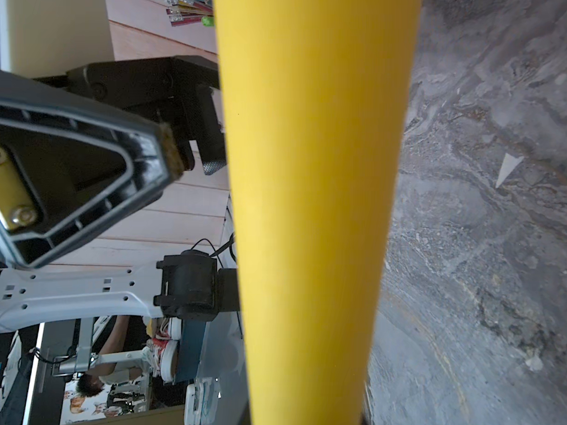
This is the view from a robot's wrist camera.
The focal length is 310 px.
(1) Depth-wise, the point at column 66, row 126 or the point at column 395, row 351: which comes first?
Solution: the point at column 66, row 126
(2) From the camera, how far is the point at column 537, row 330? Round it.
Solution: roughly 15 centimetres
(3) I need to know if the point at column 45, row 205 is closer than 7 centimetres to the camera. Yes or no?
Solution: no
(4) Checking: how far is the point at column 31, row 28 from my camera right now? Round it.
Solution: roughly 13 centimetres
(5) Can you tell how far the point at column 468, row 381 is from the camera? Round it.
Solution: roughly 8 centimetres
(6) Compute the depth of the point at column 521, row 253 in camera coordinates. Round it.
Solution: roughly 16 centimetres
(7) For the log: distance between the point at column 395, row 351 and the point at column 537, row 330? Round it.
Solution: roughly 11 centimetres
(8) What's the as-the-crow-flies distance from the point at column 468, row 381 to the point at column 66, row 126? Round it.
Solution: roughly 14 centimetres
